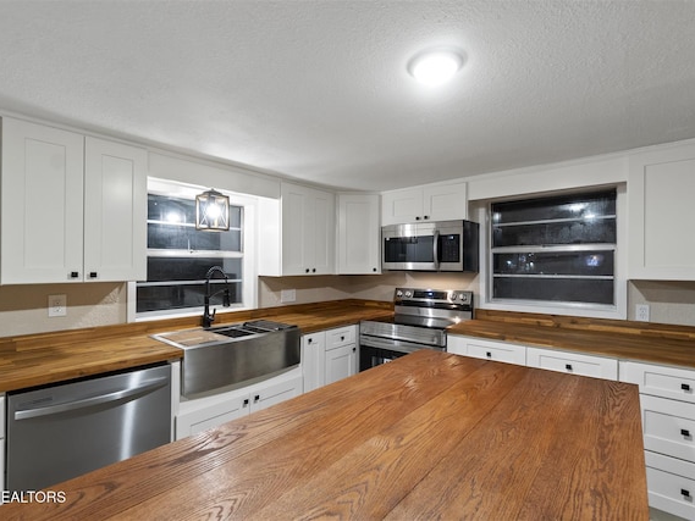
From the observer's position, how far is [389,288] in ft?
13.2

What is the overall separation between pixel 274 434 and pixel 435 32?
137 cm

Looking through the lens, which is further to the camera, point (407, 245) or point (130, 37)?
point (407, 245)

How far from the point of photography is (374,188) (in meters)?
3.59

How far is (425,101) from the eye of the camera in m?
1.69

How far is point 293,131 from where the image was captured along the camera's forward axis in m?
2.07

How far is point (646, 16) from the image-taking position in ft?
3.66

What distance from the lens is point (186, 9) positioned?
1086mm

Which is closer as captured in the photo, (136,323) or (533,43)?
(533,43)

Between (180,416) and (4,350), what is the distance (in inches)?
41.2

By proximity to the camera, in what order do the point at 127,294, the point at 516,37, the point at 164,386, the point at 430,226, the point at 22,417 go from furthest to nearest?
the point at 430,226 > the point at 127,294 > the point at 164,386 > the point at 22,417 > the point at 516,37

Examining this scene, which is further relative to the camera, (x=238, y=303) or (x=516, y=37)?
(x=238, y=303)

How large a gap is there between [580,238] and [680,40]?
191 centimetres

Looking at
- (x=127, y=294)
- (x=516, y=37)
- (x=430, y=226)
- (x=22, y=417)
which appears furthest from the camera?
(x=430, y=226)

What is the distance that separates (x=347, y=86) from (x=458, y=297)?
7.97 feet

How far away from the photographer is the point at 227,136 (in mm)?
2143

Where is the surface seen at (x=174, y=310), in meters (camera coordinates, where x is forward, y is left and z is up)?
(2.83, 1.41, -0.41)

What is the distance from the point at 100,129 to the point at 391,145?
1764 millimetres

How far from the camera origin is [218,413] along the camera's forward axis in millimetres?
2228

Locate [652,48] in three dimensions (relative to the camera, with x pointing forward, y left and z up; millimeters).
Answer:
(1275, -1112, 774)

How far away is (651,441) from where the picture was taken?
1.98 m

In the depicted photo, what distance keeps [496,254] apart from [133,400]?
3.07 metres

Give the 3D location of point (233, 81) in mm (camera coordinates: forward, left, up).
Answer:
(1502, 490, 775)
